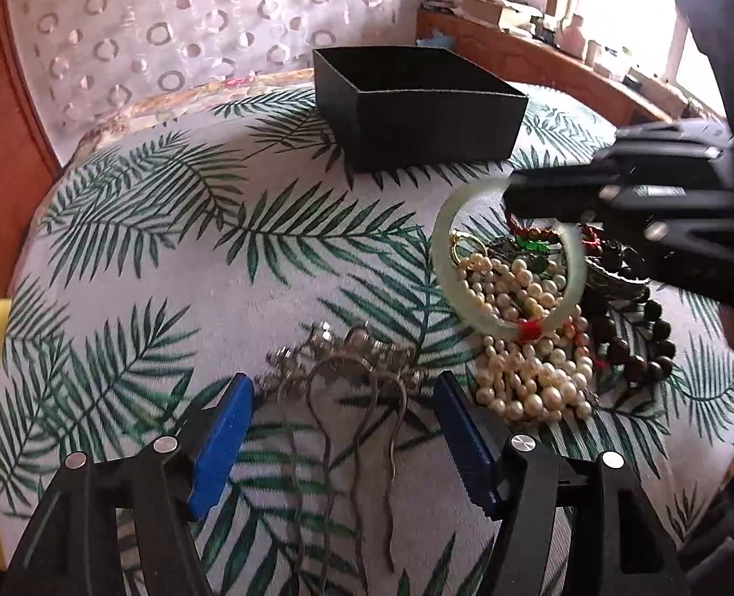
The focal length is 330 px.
open black box pixel: (416,104)
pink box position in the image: Pink box not found.
